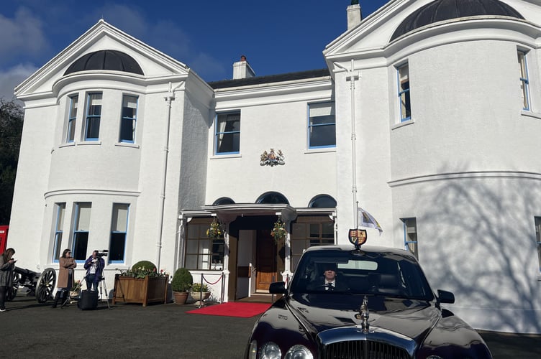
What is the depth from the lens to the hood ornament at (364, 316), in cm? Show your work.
Edges: (364, 295), (364, 333)
Real size across the line of sight ≈ 31.3 cm
Size in the image = 333 - 295 = 38 px
Focal length ≈ 400 px
Depth = focal length × real size / size in the image = 400 × 31.3 / 38 = 329.5 cm
